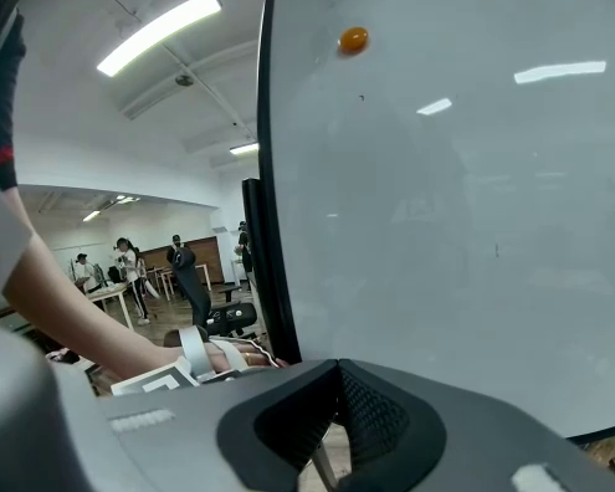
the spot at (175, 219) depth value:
476 cm
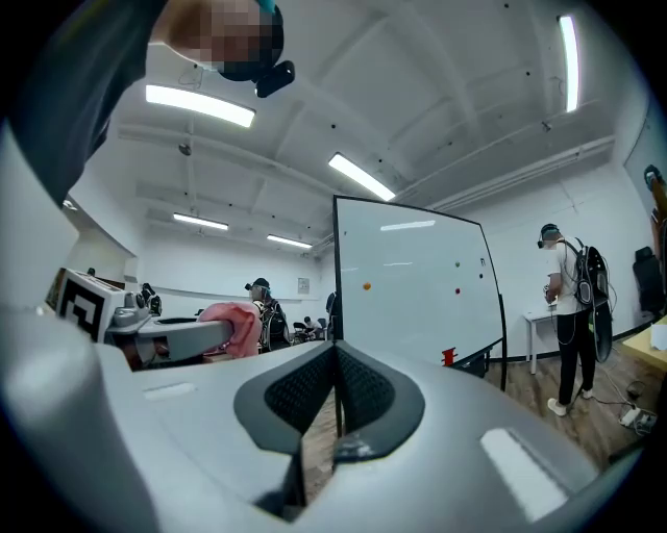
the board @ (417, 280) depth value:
72 cm
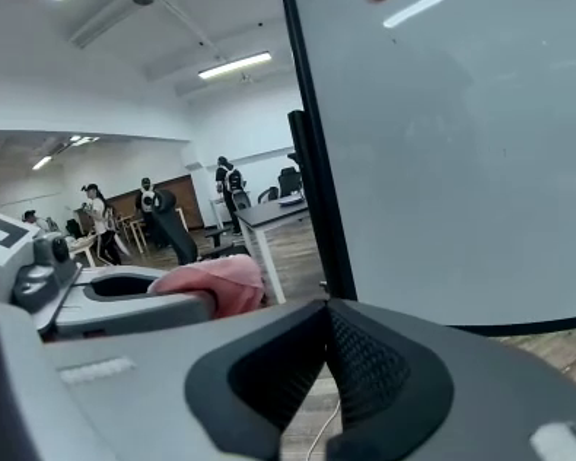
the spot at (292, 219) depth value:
162 cm
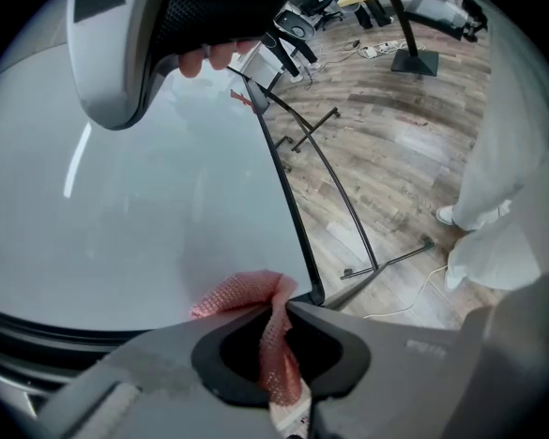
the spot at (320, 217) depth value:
100 cm
